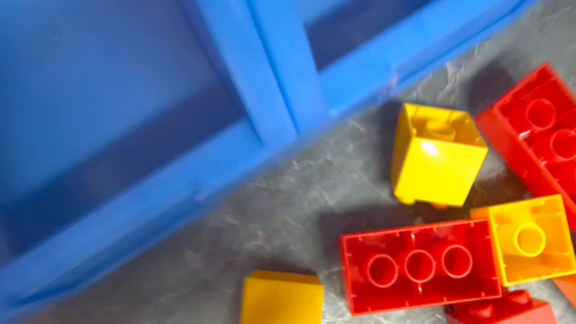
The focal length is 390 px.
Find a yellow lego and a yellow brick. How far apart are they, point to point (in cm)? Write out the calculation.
Yellow lego: pixel (440, 150), depth ≈ 16.3 cm
Yellow brick: pixel (284, 299), depth ≈ 15.4 cm
Offset across the image ≈ 8.7 cm
Depth offset = 16.3 - 15.4 = 0.9 cm
Straight-line distance = √(offset across the image² + depth offset²) = √(8.7² + 0.9²) = 8.7 cm
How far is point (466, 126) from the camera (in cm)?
17.8
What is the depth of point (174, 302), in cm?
18.5
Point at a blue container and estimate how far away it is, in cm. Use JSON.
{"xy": [51, 35], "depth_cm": 19.2}
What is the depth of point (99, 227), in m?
0.133
